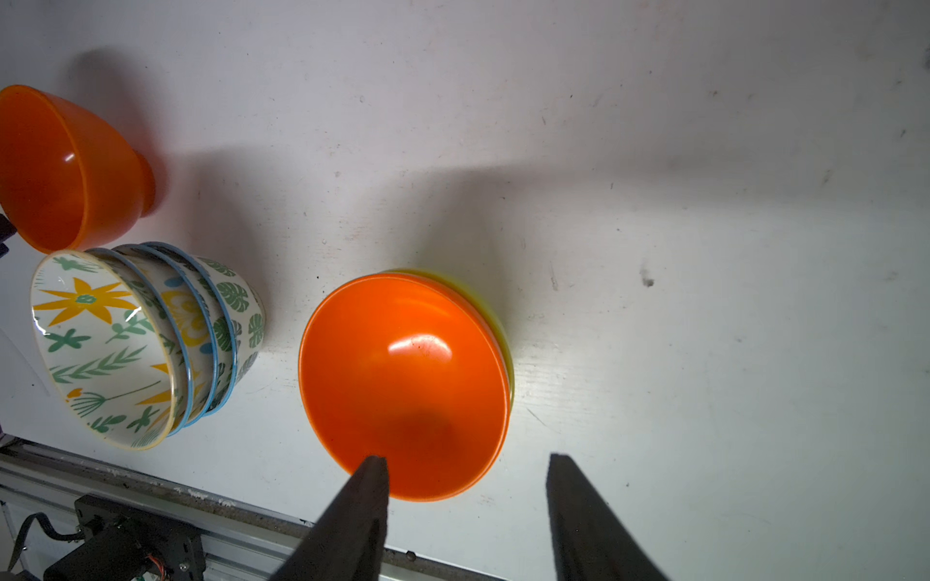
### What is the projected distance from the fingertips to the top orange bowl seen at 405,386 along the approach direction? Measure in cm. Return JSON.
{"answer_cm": 9.8}

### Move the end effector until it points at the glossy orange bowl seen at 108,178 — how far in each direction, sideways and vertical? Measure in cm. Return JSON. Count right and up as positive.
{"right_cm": -26.0, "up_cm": 4.9}

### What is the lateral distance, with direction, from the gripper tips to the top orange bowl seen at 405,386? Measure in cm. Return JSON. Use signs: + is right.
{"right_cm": -4.0}

